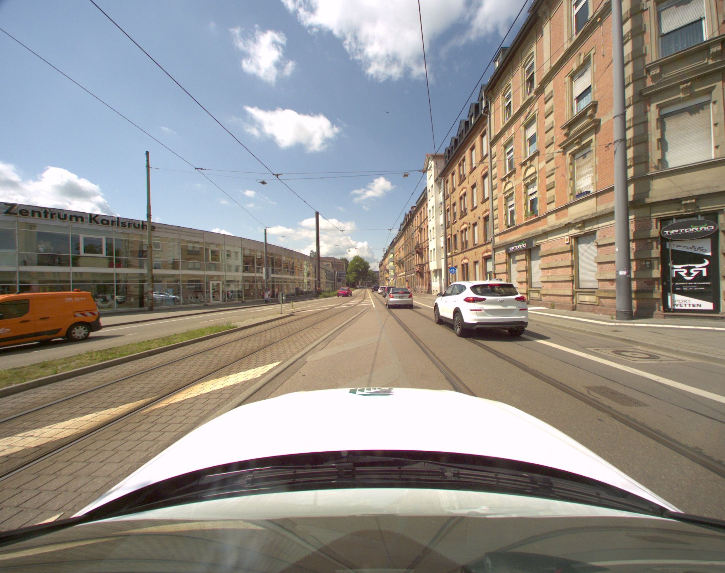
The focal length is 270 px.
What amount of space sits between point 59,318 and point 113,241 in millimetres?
14799

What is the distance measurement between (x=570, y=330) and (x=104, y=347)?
14393mm

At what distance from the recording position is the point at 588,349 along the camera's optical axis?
20.3 ft

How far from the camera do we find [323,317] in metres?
13.6

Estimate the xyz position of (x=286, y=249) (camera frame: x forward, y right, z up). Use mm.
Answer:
(39351, -11708, 5114)

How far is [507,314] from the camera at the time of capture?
7.04 m

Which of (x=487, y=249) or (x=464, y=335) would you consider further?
(x=487, y=249)

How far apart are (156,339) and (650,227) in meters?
16.6

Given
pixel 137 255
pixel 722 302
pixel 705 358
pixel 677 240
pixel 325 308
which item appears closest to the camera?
pixel 705 358

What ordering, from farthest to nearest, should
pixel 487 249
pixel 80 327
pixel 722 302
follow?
pixel 487 249
pixel 80 327
pixel 722 302

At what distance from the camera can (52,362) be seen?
574 centimetres

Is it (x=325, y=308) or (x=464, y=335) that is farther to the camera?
(x=325, y=308)

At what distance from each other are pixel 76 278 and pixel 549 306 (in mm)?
31073

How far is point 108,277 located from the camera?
2114 cm

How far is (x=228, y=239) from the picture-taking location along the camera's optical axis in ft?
93.1

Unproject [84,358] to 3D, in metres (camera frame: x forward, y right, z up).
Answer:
(6.05, -6.32, -1.63)

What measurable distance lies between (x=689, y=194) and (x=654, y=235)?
55.1 inches

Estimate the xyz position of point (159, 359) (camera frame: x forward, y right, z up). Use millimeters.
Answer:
(6263, -4819, -1687)

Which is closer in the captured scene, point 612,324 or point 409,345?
point 409,345

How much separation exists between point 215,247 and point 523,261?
1111 inches

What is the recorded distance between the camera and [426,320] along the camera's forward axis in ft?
38.3

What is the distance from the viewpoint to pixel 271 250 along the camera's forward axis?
1390 inches

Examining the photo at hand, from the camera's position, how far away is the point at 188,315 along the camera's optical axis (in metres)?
18.9
